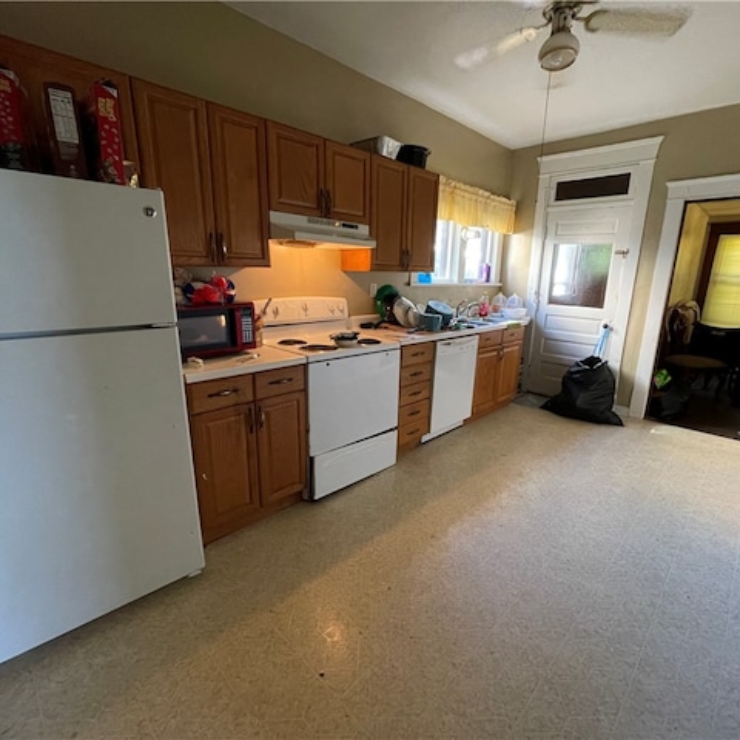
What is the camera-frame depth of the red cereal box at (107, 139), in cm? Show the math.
Opposite edges: (102, 81), (113, 183)
Physical size parallel to the image plane ≈ 36.0 cm
Size in pixels = sqrt((113 - 102)^2 + (183 - 81)^2) = 103 px
Focal length ≈ 390 px
Depth = focal length * physical size / size in pixels = 390 * 36.0 / 103 = 136.3 cm
